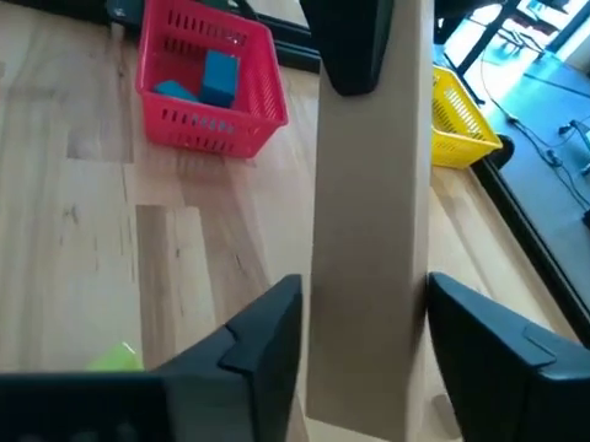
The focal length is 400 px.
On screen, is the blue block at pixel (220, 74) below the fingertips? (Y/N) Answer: N
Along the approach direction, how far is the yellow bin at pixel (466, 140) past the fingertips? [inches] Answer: About 14.2 inches
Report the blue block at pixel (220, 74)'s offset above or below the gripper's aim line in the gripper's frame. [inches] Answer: Up 2.1 inches
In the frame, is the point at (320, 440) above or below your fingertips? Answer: Below
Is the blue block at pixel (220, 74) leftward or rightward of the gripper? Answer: Left
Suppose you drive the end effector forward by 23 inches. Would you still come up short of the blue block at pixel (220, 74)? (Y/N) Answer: N
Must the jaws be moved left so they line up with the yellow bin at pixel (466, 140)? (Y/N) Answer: N
